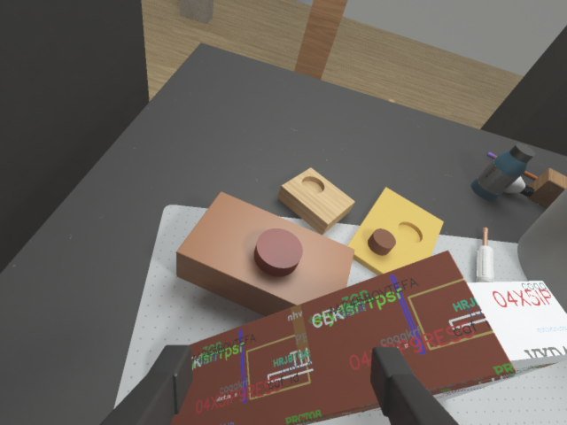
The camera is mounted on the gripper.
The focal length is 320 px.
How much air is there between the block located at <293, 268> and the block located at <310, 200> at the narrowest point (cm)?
roughly 3.9 cm

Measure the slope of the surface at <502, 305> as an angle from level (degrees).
roughly 0 degrees

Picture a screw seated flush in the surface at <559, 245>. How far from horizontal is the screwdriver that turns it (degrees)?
roughly 9 degrees

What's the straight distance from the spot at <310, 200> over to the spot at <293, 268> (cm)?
roughly 12.7 cm

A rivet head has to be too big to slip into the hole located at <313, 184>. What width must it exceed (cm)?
roughly 3.1 cm

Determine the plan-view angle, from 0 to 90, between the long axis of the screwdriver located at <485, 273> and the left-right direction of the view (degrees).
roughly 64 degrees

